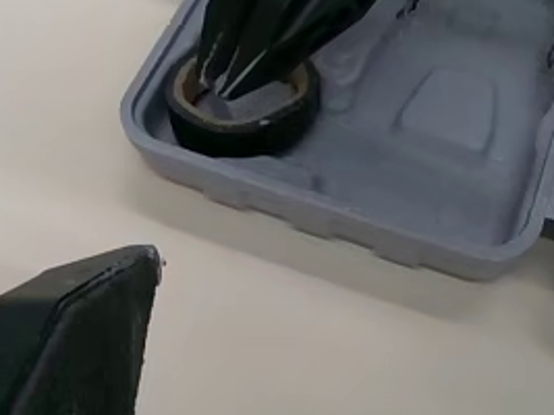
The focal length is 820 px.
Operator: Tell me the distance from the viewpoint to the black tape roll at column 270, row 123. Use cm. A rough figure will do.
Robot: Approx. 22 centimeters.
Operator: I need the actual distance from the black tape roll at column 270, row 123 to pixel column 382, row 71, not the on-screen one. Use cm. A rough figure will do.
Robot: Approx. 5 centimeters.
Operator: From this vantage point, how far off is pixel column 220, row 108 (cm)? A rough figure will do.
Robot: Approx. 22 centimeters.
Operator: So how far away from us is pixel column 364, row 233 in this picture (cm)? A rough figure will do.
Robot: Approx. 22 centimeters.
Operator: please estimate depth for pixel column 546, row 129
Use cm. A rough figure will do.
Robot: Approx. 23 centimeters.
Operator: Taking 10 centimeters as the threshold, is pixel column 382, row 71 beyond it from the camera? Answer yes or no.
Robot: Yes.
Operator: Could you check which is nearer to the camera, pixel column 528, row 405 or pixel column 511, row 123?
Robot: Pixel column 528, row 405.
Operator: Camera distance of pixel column 523, row 272 (cm)? A rough figure will do.
Robot: Approx. 22 centimeters.
